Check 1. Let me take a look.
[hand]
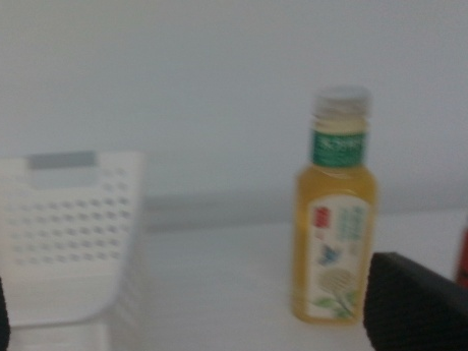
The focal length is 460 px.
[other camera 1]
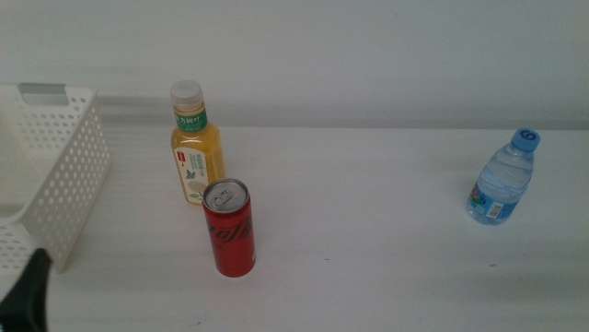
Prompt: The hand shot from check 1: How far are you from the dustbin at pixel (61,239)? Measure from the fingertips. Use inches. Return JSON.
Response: {"result_in": 15.8}

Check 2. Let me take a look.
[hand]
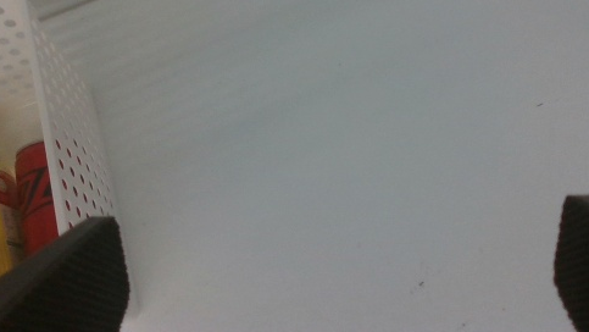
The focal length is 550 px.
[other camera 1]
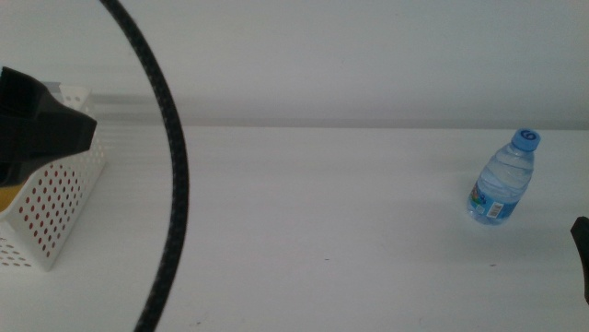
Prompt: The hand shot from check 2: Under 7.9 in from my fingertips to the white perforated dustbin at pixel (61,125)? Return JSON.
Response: {"result": false}

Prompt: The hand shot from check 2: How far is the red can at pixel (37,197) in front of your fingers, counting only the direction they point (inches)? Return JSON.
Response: {"result_in": 10.4}

